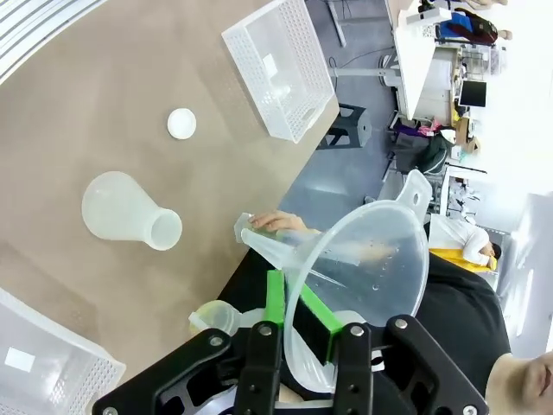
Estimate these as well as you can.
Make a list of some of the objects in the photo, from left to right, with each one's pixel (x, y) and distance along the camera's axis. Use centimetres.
1. white bottle cap: [181, 123], 50.8 cm
2. white plastic basket: [276, 50], 66.3 cm
3. gray step stool: [352, 128], 219.9 cm
4. white desk: [406, 70], 148.5 cm
5. black monitor: [473, 93], 275.4 cm

